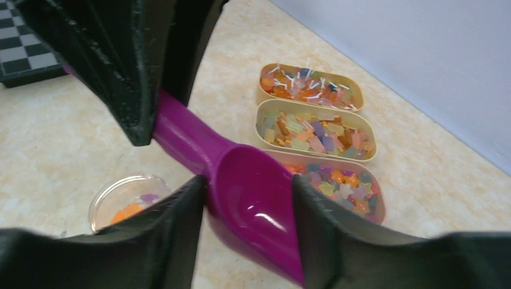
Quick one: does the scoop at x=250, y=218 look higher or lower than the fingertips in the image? lower
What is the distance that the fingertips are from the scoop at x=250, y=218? 22 mm
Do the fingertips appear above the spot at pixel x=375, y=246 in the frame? yes
